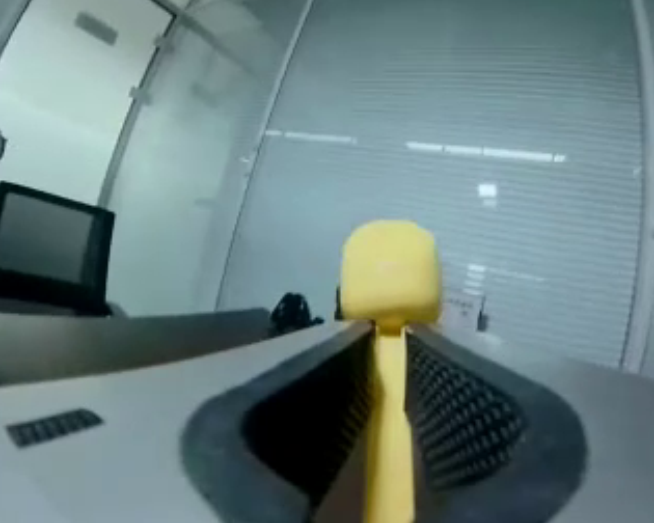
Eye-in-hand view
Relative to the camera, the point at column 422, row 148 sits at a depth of 846 millimetres.
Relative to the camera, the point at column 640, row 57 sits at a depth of 475 millimetres.
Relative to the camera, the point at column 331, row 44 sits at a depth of 1040 millimetres.
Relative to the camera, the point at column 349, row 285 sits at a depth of 125 millimetres.
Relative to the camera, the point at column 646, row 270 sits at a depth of 534 millimetres.
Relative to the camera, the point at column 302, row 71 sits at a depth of 1107 millimetres.
